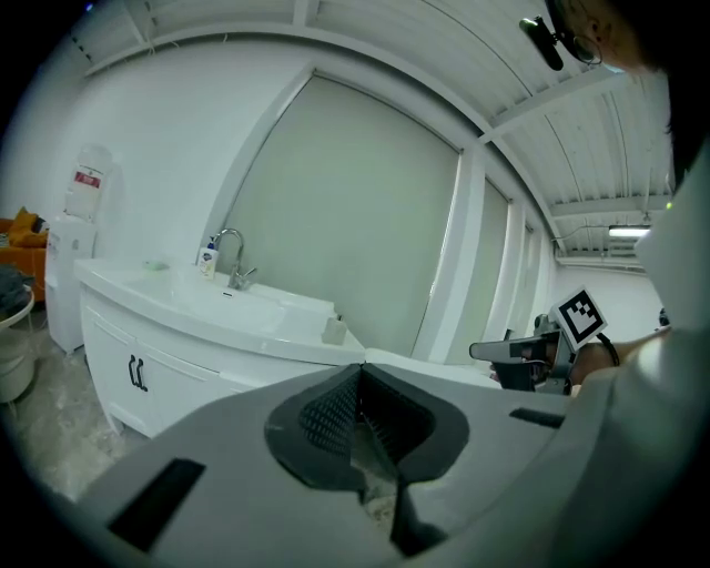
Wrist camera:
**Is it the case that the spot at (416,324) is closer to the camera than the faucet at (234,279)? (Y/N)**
N

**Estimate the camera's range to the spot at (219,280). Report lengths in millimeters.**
About 670 millimeters

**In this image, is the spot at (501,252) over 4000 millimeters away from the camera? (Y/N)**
N

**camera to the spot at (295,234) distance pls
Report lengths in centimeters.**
About 95.6 centimeters

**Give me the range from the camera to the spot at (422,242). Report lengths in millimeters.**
About 1256 millimeters

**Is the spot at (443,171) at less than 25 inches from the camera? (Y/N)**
N

